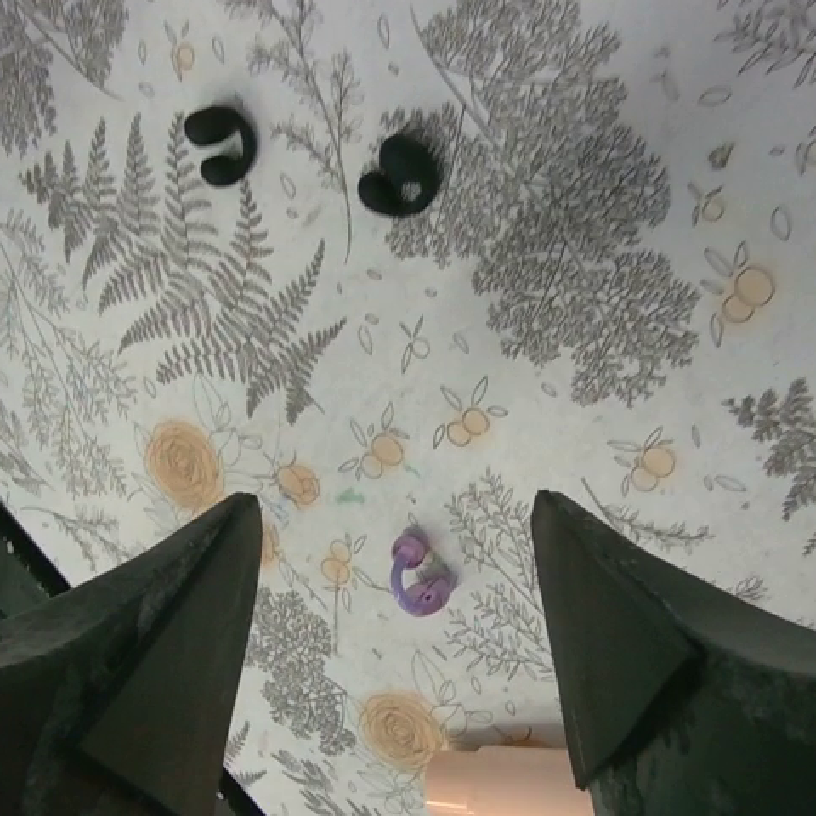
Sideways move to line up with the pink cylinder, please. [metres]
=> 0.038 m to the right
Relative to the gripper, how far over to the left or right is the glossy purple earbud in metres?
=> 0.010 m to the right
